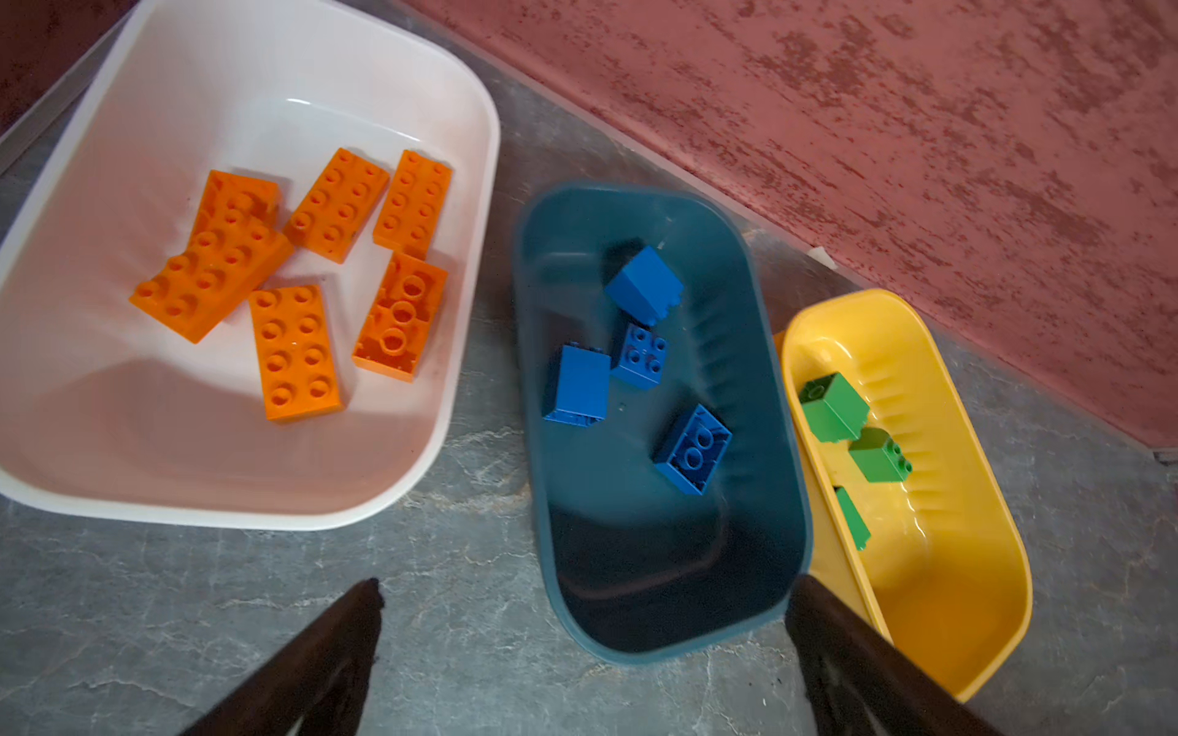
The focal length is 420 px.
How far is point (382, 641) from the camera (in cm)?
21.4
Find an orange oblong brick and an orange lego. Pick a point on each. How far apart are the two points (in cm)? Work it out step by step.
Orange oblong brick: pixel (407, 223), depth: about 25.9 cm
Orange lego: pixel (325, 226), depth: about 24.1 cm
Difference in the image plane: about 4.1 cm
Depth difference = 25.9 - 24.1 = 1.8 cm
Distance = sqrt(difference in the image plane^2 + depth difference^2) = sqrt(4.1^2 + 1.8^2) = 4.5 cm
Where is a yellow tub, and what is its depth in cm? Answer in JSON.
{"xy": [939, 578], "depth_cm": 33.8}
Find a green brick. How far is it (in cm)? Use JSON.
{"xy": [836, 410], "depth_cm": 31.5}
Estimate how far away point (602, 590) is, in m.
0.253
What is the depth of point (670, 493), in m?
0.286
